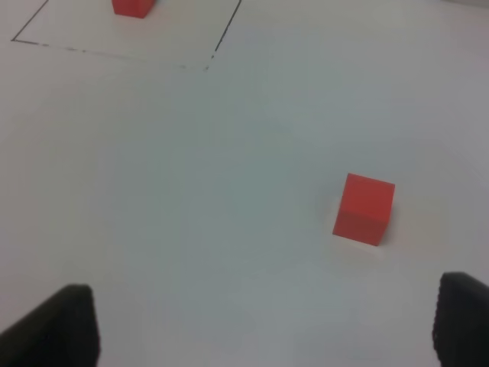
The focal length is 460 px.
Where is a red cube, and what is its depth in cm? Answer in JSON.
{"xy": [364, 208], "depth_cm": 38.8}
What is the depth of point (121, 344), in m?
0.354
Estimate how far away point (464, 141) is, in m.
0.495
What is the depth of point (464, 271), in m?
0.399
